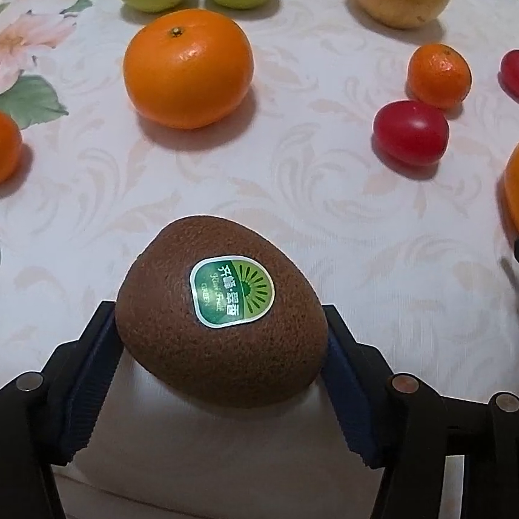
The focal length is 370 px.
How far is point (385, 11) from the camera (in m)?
0.189
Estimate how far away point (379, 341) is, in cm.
12.0
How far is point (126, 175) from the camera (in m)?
0.160
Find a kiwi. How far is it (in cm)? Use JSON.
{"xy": [257, 350], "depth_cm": 8.6}
